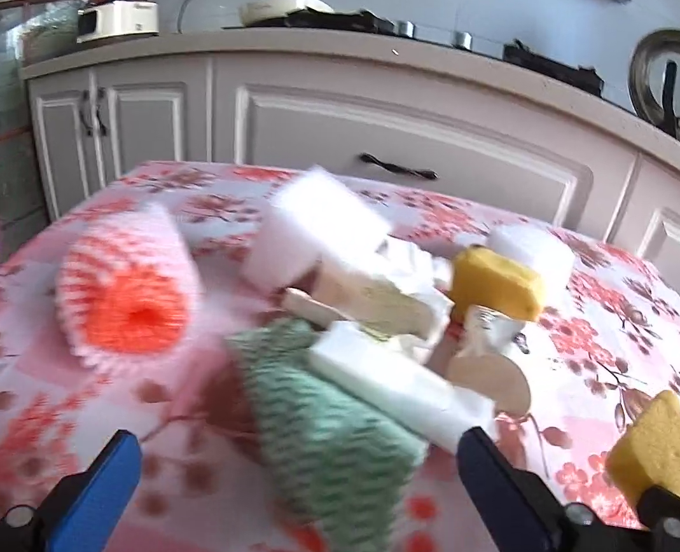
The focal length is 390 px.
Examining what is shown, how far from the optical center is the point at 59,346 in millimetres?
198

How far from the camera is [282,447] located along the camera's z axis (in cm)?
13.9

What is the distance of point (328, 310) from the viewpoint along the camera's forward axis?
0.702 ft

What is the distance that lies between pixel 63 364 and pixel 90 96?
89.4 cm

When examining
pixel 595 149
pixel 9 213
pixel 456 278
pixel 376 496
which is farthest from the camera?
pixel 9 213

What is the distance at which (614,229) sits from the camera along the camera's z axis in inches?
20.31

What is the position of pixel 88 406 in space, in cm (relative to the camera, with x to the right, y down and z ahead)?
(-13.2, 6.6, 16.7)

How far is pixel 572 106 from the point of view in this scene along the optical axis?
44.3cm

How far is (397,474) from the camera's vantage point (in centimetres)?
11.6

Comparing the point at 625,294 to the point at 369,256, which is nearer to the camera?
the point at 369,256

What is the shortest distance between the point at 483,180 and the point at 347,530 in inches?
22.40

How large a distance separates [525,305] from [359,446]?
155mm

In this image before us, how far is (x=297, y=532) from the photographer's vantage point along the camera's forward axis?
136 mm

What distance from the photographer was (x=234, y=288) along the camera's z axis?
0.891 feet

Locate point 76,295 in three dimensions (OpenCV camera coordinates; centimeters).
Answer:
(-13.8, 0.6, 17.2)

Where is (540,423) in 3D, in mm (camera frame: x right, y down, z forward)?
(123, 84, 202)

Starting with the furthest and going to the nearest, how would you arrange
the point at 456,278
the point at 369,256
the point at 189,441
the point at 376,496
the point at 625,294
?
1. the point at 625,294
2. the point at 456,278
3. the point at 369,256
4. the point at 189,441
5. the point at 376,496

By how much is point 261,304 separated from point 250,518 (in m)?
0.15

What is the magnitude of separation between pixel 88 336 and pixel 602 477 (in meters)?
0.30

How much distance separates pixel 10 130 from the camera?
3.110 feet

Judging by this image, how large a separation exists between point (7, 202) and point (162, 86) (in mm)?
898

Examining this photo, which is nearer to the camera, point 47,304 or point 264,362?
point 264,362

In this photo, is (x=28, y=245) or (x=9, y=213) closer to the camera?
(x=28, y=245)
